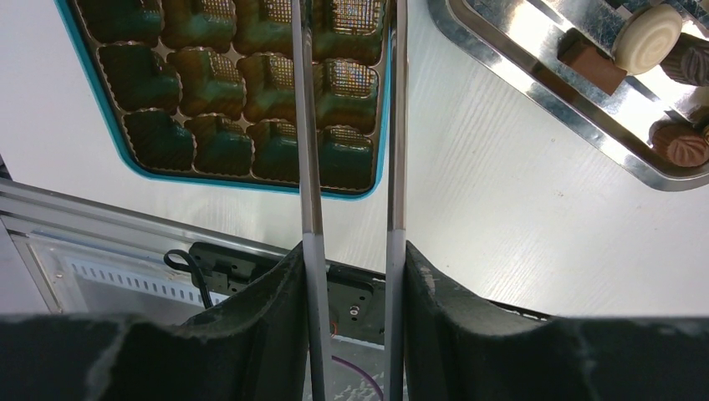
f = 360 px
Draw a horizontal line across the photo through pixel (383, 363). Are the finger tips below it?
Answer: No
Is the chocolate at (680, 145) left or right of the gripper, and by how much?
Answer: Right 22.1 centimeters
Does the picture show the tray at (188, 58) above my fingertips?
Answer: Yes
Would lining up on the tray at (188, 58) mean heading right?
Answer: No
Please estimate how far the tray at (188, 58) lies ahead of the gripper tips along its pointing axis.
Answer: 12.7 centimeters
